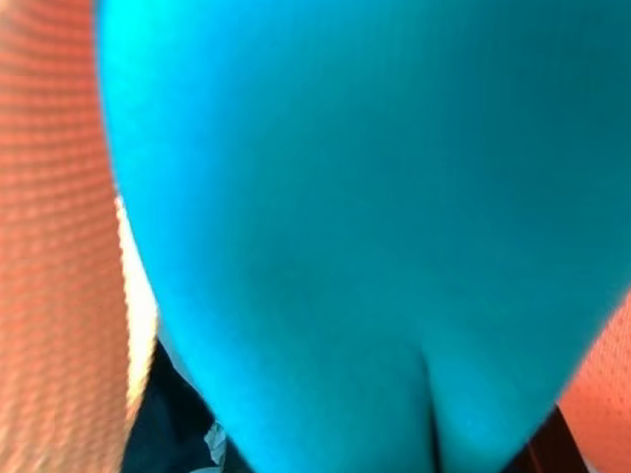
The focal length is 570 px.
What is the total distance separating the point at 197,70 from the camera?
0.061 meters

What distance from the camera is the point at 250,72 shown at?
62 millimetres

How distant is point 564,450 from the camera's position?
64mm

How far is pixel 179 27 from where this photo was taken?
0.060m

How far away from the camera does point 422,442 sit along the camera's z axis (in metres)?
0.059

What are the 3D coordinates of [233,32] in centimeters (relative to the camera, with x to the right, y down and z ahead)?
(-0.9, -2.2, 6.1)

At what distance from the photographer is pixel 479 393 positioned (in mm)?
61

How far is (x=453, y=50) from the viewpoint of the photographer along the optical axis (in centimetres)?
6.6

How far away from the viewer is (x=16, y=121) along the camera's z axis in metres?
0.070

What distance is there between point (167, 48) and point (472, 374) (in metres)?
0.048

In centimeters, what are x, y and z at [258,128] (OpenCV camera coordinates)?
(-0.6, -1.2, 6.2)

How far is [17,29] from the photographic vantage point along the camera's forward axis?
64 millimetres

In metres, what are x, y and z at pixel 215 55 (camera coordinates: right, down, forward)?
(-0.011, -0.020, 0.061)
